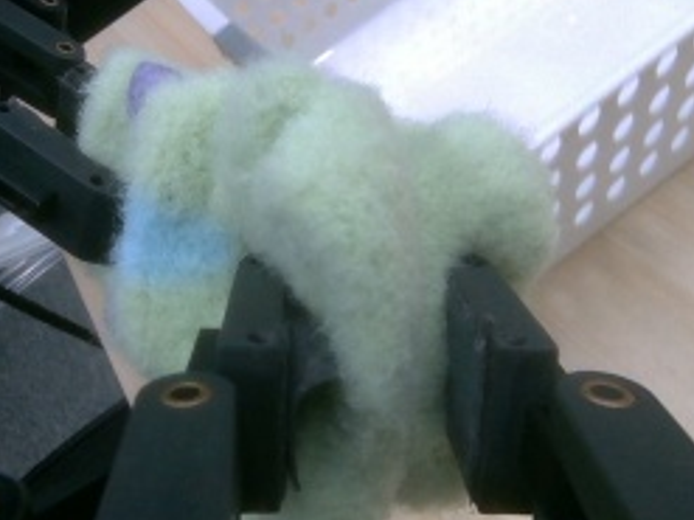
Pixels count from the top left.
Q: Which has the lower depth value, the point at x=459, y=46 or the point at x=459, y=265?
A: the point at x=459, y=265
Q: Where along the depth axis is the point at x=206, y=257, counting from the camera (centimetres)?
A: 9.5 cm
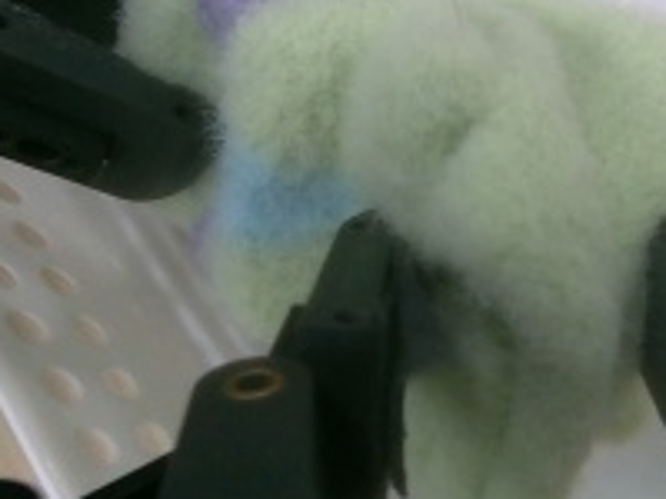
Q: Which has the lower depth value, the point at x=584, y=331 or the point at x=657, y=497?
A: the point at x=584, y=331
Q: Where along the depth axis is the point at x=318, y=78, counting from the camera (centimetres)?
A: 9.0 cm
